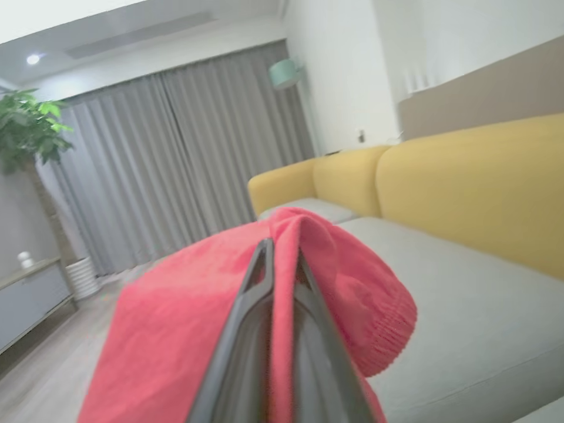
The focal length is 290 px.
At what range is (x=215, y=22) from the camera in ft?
10.263

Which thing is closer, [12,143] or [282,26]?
[12,143]

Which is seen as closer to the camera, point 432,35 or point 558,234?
point 558,234

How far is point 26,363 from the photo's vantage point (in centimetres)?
163.7

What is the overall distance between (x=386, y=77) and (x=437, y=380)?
1.644m

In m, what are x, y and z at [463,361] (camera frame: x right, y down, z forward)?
(0.324, 0.268, 0.495)

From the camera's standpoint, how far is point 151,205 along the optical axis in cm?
335.3

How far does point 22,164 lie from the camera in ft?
8.206

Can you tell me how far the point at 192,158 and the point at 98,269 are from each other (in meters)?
1.742

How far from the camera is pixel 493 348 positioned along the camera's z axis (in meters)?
0.504

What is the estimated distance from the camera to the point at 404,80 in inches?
65.83

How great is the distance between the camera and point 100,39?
274.5 cm

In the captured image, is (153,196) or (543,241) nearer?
(543,241)

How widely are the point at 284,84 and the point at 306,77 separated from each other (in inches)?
9.74

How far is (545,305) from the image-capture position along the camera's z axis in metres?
0.564

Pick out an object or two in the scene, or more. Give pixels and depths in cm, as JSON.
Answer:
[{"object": "potted plant", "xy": [14, 126], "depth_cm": 224.7}]

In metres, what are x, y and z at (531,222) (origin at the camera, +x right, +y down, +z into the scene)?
(0.629, 0.027, 0.714)

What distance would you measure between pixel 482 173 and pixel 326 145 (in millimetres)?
2262
